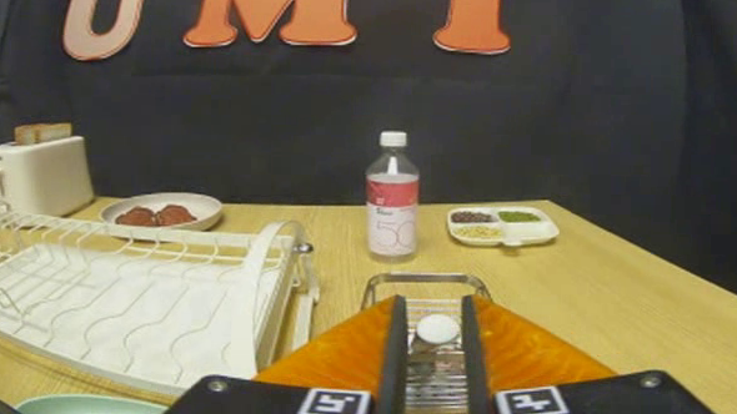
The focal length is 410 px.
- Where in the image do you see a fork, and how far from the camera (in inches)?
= not in this picture
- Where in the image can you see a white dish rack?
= [111, 299]
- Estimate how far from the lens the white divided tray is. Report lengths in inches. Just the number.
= 22.5
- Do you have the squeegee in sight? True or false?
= false
